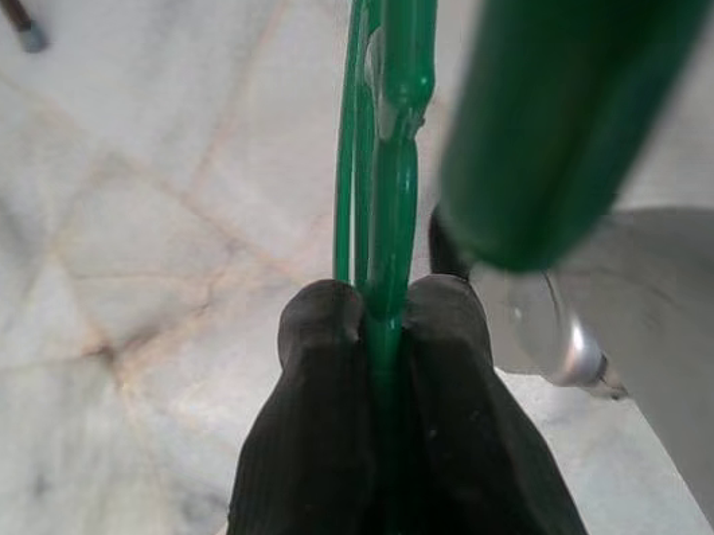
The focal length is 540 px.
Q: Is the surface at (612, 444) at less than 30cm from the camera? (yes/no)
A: no
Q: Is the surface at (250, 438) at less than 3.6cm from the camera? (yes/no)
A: no
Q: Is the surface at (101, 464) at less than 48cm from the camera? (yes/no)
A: no
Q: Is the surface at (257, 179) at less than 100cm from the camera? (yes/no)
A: yes
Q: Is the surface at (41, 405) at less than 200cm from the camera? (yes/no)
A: yes
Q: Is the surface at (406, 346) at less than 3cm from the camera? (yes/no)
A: no
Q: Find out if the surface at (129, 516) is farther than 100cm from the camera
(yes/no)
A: no
